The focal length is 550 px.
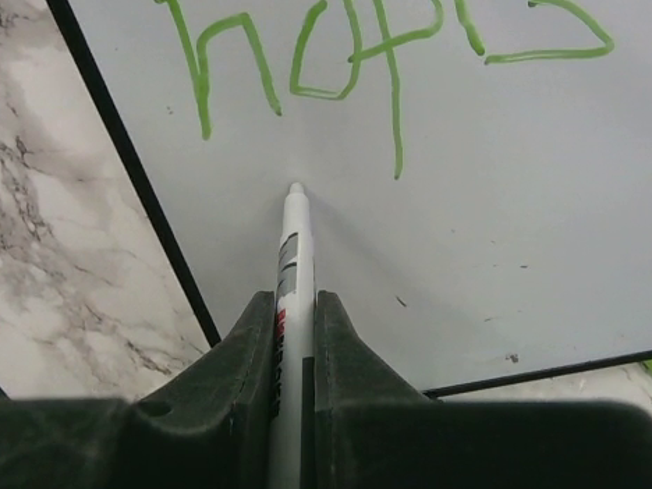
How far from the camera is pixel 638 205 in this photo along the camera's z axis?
0.613ft

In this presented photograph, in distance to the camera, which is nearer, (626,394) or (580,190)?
(580,190)

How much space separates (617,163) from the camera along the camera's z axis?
17.5 centimetres

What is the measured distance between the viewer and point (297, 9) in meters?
0.14

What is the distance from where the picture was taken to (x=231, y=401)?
0.08 metres

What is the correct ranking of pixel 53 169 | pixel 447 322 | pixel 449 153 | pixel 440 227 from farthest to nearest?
pixel 53 169 → pixel 447 322 → pixel 440 227 → pixel 449 153

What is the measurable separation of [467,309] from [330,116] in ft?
0.34

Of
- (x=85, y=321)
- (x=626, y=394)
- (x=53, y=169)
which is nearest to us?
(x=626, y=394)

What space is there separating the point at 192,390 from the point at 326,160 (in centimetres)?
10.5

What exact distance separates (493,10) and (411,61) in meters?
0.03

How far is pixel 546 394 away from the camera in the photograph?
0.26 metres

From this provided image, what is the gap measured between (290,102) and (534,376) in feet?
0.58

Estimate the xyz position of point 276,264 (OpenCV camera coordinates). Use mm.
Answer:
(-18, 7, 204)

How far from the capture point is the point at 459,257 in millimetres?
204

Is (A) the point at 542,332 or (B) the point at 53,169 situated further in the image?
(B) the point at 53,169

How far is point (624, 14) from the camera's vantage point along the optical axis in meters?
0.14

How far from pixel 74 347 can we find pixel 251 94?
20.7 cm

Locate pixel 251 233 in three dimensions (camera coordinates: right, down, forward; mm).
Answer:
(-27, -4, 195)

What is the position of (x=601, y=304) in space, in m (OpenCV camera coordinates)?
(0.111, 0.024, 0.221)

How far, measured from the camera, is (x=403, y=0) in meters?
0.14

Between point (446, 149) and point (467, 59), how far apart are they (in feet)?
0.10

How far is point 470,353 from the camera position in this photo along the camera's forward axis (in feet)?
0.79

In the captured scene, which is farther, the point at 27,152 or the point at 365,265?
the point at 27,152
